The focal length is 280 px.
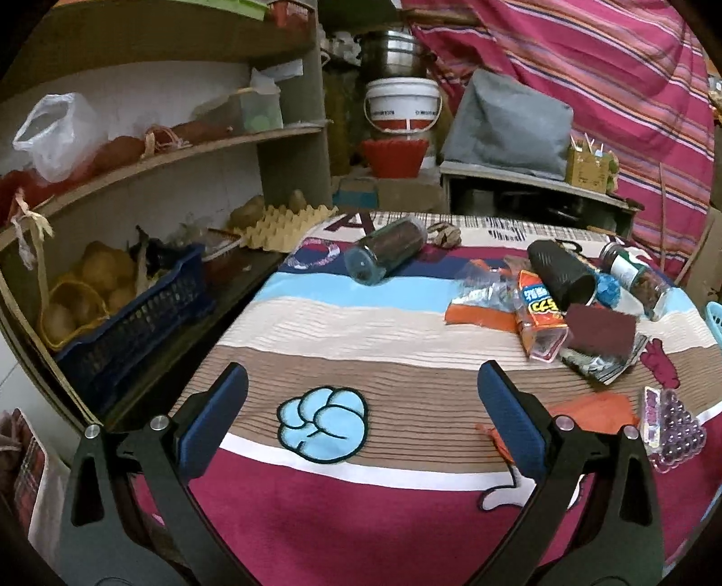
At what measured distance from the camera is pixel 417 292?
33.0 centimetres

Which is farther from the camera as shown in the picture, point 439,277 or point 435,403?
point 439,277

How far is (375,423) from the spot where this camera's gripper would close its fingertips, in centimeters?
8.9

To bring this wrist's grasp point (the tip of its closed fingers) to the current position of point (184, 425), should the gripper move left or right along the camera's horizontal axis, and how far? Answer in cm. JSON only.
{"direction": "left", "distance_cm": 5.3}

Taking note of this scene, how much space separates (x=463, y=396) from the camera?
20.1cm

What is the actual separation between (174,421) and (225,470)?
0.13 metres

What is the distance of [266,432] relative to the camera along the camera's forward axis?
7.12 inches

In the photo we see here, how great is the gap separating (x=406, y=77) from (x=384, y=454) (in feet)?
3.57

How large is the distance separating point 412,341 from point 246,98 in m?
0.61

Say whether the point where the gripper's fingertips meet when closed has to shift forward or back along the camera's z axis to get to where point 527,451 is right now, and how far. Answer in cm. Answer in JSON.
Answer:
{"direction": "back", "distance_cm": 6.8}

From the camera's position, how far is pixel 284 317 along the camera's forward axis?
29.7 centimetres

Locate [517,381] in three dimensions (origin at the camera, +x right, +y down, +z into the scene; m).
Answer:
(0.134, 0.081, 0.203)

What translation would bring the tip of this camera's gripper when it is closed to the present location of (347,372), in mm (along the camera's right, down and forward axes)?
(-11, 38, 102)

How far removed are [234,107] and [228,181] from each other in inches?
11.56

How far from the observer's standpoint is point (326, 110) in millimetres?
798

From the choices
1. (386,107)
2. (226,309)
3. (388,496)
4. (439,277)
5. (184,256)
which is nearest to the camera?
(388,496)

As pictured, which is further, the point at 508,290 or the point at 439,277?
the point at 439,277

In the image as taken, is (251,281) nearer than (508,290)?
No

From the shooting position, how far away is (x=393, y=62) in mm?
788

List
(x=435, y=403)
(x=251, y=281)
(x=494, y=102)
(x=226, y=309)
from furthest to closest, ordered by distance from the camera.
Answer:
(x=494, y=102), (x=251, y=281), (x=226, y=309), (x=435, y=403)

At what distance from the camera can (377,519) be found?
0.411ft

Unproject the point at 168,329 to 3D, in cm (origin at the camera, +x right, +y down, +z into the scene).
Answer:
(-32.3, 7.1, 38.5)

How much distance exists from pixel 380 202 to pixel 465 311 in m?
0.61

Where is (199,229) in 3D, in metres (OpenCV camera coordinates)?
(-0.347, -0.124, 0.518)

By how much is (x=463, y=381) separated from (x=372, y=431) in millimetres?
88

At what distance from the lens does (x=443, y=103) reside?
3.060 feet

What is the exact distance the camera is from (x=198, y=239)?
0.50 metres
